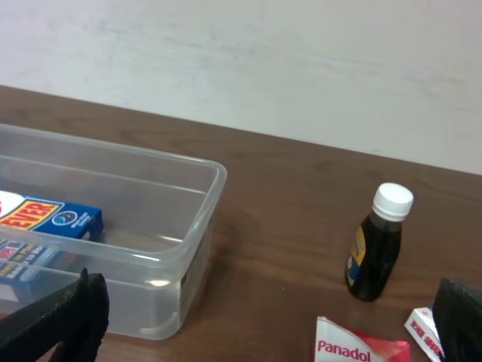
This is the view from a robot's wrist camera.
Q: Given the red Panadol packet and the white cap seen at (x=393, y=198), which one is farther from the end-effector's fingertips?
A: the white cap
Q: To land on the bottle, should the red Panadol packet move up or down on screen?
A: up
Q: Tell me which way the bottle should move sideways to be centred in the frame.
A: left
